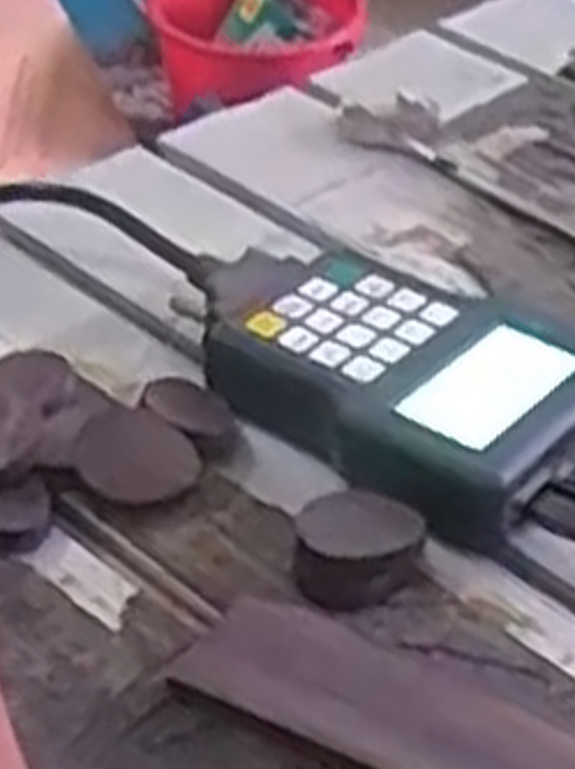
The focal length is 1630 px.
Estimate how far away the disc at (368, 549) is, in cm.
56.6
